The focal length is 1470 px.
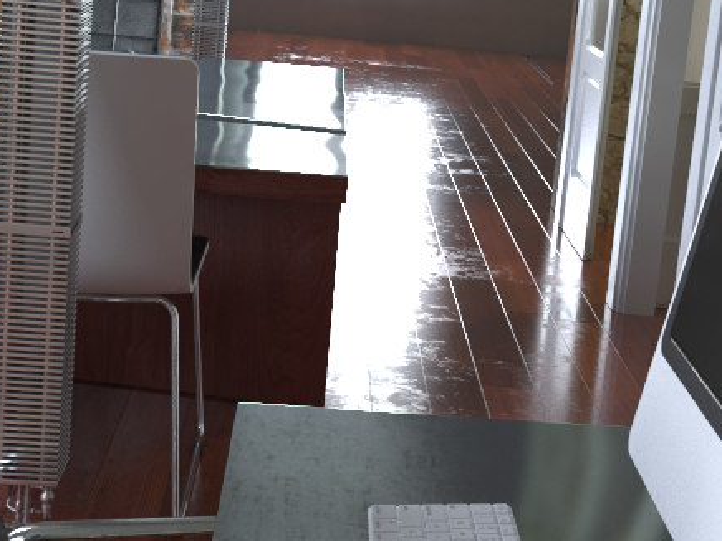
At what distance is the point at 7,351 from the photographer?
7.39 ft

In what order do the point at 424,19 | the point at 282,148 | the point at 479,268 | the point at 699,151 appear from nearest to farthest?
1. the point at 282,148
2. the point at 699,151
3. the point at 479,268
4. the point at 424,19

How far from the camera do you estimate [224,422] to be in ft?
11.2

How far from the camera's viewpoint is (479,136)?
7.62m

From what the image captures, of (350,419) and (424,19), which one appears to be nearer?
(350,419)

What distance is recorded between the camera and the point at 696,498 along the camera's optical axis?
1.01m

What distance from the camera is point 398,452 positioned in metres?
1.36

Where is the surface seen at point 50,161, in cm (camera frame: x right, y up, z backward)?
(-45, 16, -218)

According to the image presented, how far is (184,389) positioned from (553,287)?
1640 millimetres

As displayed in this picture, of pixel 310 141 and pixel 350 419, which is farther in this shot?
pixel 310 141

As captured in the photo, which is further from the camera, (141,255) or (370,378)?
(370,378)

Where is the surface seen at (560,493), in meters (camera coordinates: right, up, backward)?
(0.18, -0.20, -1.29)

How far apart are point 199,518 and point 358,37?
35.0 feet

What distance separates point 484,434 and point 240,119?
7.29ft

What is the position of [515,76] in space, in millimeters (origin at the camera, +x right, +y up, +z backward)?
(1095, 1369, -10257)

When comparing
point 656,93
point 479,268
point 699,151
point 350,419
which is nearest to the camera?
point 350,419

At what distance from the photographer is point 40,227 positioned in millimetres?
2195

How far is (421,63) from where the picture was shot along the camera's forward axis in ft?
34.5

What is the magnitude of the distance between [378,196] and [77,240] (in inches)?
146

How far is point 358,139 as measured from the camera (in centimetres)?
721

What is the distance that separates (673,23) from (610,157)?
1441 mm

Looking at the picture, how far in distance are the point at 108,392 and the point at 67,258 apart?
136 centimetres

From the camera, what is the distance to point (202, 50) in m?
5.27
